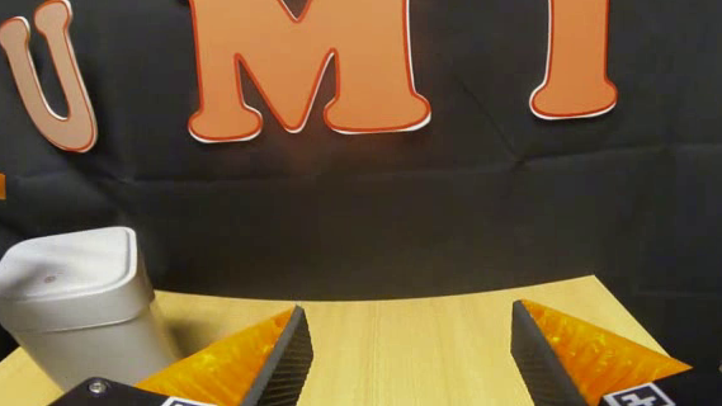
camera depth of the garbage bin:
32.0 centimeters.
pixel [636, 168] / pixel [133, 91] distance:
87.1 centimeters.
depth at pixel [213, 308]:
73.5 centimeters.
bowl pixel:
Not visible.
